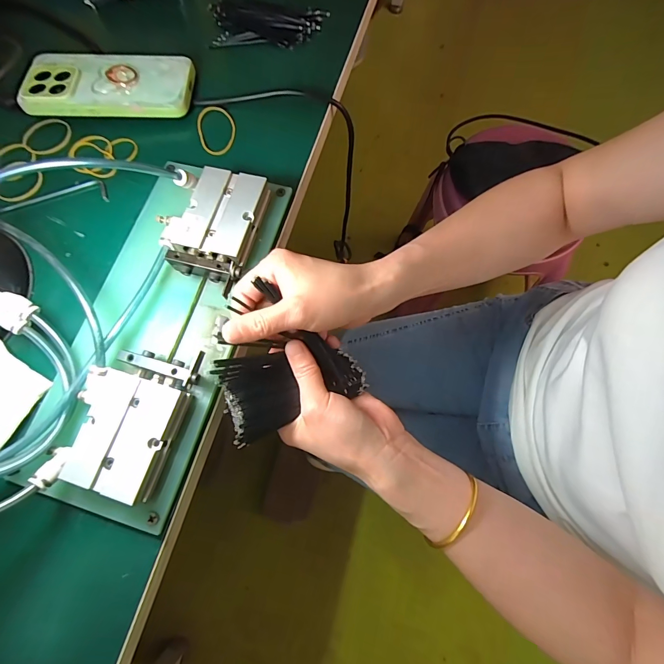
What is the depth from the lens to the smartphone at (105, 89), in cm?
34.0
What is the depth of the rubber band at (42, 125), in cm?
34.5
